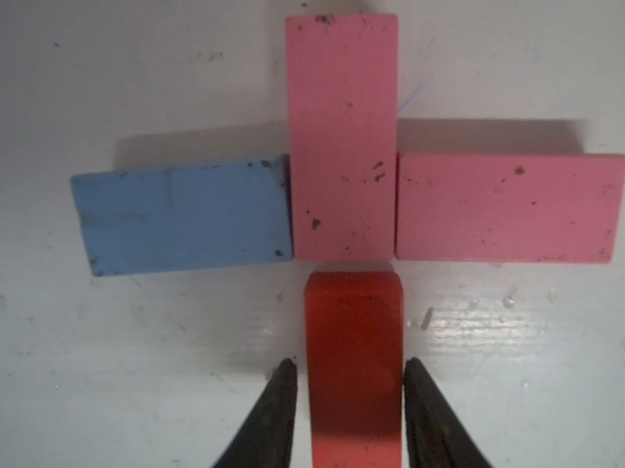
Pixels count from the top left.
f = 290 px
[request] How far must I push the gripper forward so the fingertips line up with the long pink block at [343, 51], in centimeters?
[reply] 1.8 cm
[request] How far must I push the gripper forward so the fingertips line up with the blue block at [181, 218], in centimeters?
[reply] 0.9 cm
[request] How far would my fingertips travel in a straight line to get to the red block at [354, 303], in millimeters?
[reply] 27 mm
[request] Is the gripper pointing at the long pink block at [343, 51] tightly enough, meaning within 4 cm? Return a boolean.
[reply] false
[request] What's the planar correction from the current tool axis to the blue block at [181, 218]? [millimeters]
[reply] left by 47 mm, up by 50 mm
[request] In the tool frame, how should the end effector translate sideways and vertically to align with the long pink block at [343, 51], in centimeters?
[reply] left by 0.1 cm, up by 8.9 cm
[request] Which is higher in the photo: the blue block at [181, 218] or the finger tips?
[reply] the blue block at [181, 218]
